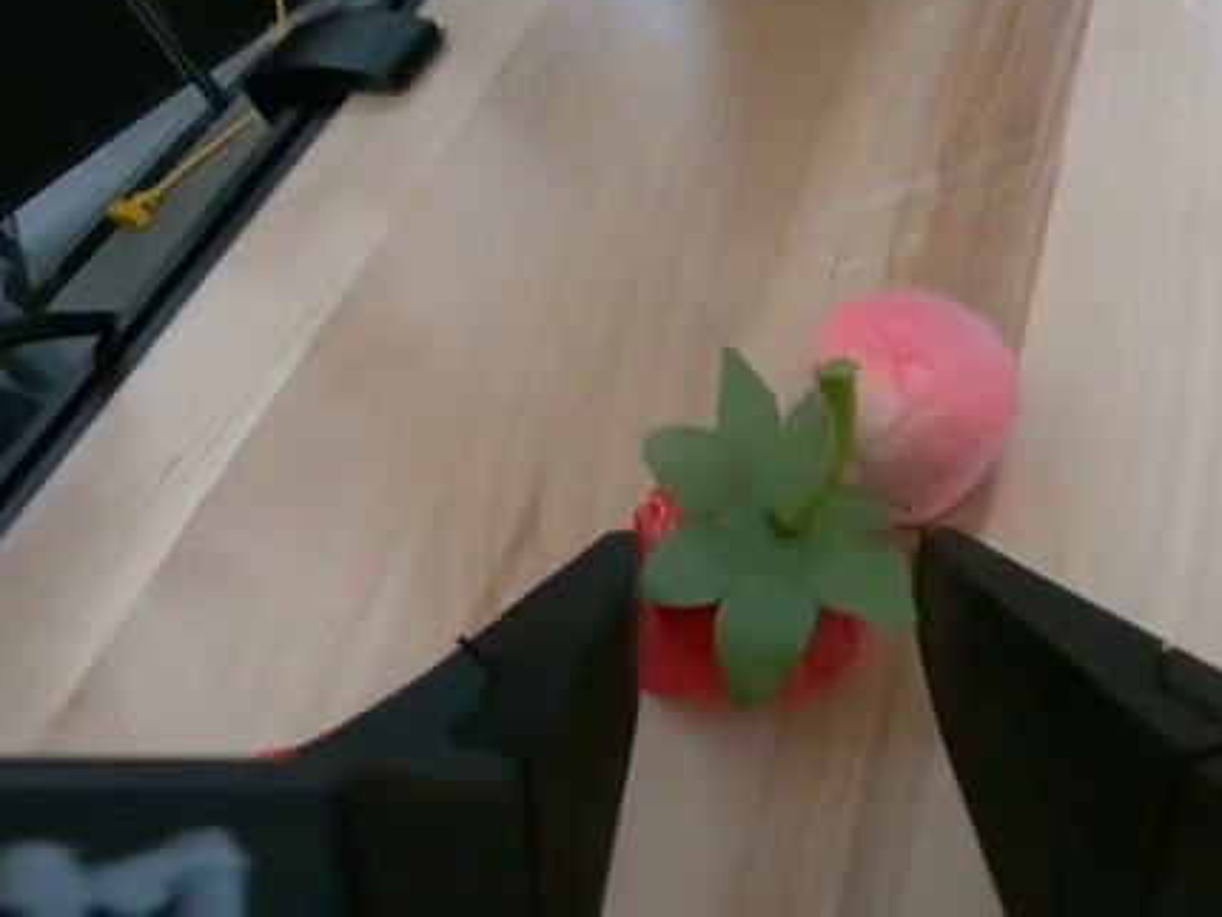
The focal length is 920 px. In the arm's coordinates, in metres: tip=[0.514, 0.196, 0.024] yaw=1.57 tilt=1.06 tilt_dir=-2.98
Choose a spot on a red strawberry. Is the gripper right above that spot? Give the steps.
Red strawberry: at (753, 616)
Spot straight below the gripper: (775, 566)
Gap right in the image ~ -0.003 m
Gap up in the image ~ -0.007 m
Image right, in the arm's axes = (cos(yaw), sin(yaw)) = (cos(1.57), sin(1.57)) = (0.001, 1.000)
Image up, in the arm's axes = (-sin(yaw), cos(yaw)) = (-1.000, 0.001)
Move = gap right * image right + gap up * image up = -0.003 * (0.001, 1.000) + (-0.007) * (-1.000, 0.001) = (0.007, -0.003) m
Goal = tip + move = (0.514, 0.196) + (0.007, -0.003) = (0.521, 0.193) m
Length of the move = sqrt(0.007**2 + (-0.003)**2) = 0.008 m
Lined up (within 0.02 m)? 0.008 < 0.02, so yes
